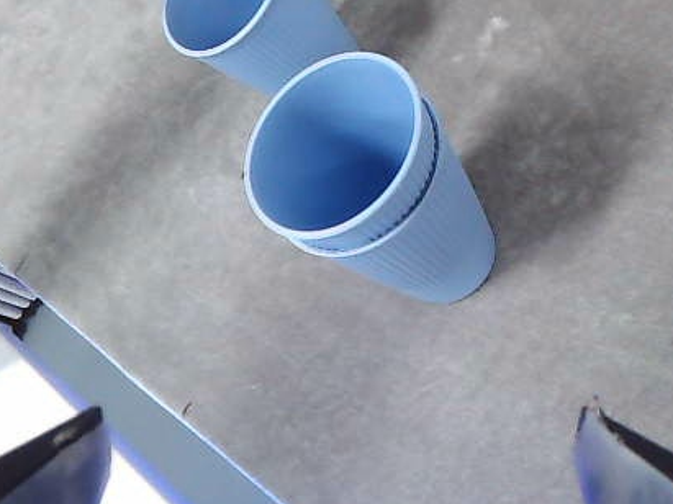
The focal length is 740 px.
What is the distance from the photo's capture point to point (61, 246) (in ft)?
1.862

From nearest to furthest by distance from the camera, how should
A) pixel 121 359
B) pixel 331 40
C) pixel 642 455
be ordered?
pixel 642 455, pixel 331 40, pixel 121 359

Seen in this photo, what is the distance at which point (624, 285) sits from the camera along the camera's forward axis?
1.131 feet

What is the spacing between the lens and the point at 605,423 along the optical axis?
123 millimetres

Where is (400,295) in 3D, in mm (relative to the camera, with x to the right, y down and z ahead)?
(35, 24, 404)

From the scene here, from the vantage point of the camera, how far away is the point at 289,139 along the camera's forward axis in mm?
324

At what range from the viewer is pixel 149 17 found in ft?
2.024

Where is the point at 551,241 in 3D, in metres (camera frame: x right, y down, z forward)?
(0.108, -0.005, 0.371)

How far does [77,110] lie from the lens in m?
0.620

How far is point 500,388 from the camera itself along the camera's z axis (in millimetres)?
357

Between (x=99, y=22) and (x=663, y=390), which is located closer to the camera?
(x=663, y=390)

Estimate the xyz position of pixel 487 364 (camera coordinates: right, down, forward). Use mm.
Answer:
(75, 56, 364)

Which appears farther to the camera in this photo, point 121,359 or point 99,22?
point 99,22

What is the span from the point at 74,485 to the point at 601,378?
0.903ft

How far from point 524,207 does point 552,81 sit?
0.244 ft

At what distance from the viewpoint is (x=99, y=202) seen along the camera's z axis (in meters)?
0.564

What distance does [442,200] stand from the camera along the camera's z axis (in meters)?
0.303

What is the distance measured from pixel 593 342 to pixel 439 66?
0.195m

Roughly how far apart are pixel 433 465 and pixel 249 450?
0.113 metres

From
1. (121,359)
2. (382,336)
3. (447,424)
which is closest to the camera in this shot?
(447,424)

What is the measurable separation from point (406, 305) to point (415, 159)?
139mm

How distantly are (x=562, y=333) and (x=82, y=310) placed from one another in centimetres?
34.0

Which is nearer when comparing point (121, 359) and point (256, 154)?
point (256, 154)
